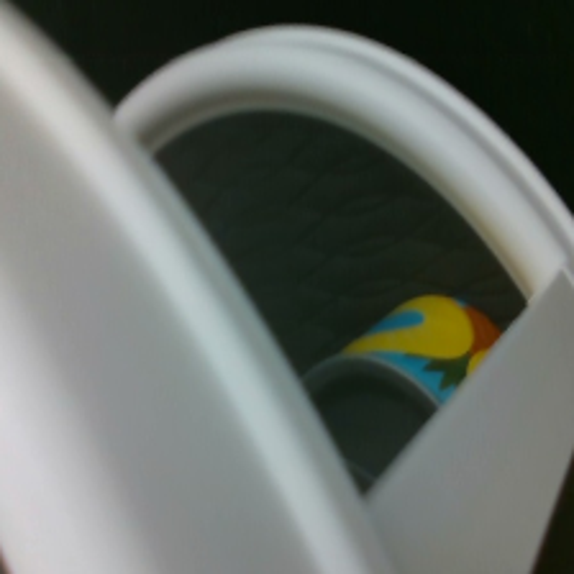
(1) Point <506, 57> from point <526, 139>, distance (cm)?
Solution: ~1.9 cm
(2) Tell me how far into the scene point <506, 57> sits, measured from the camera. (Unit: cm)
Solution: ~20.7 cm
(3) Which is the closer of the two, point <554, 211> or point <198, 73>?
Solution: point <554, 211>
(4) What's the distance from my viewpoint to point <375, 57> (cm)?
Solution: ~20.6 cm
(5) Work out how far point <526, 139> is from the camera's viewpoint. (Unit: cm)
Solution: ~20.6 cm
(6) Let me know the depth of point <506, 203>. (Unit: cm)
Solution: ~18.4 cm
